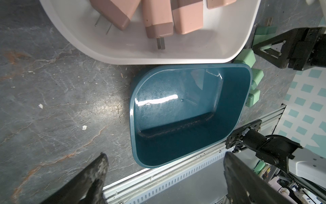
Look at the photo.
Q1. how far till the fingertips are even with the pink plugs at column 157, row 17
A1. Around 10.4 cm forward.

